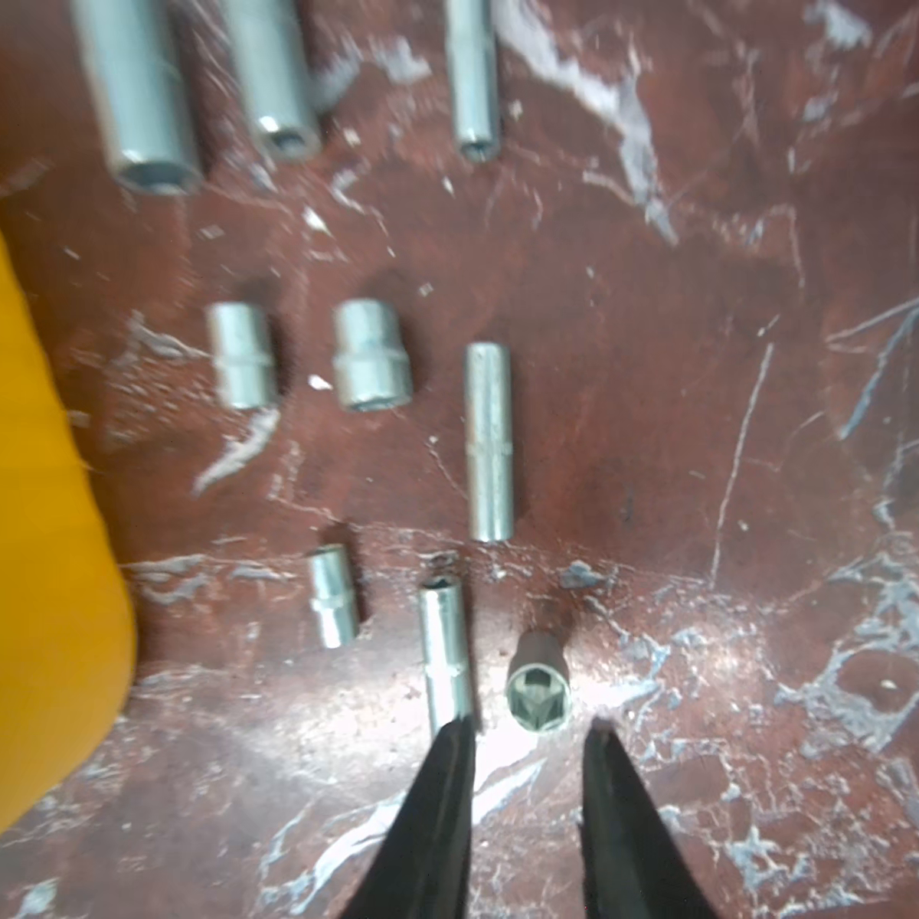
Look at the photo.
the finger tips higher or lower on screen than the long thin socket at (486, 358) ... lower
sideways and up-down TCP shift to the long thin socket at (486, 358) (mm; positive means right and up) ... -10, 50
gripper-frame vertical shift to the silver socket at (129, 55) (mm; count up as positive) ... 112
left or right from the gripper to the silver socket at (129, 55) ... left
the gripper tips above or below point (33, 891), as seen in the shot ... above
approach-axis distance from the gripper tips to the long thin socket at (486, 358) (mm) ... 61
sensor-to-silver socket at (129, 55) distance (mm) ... 122
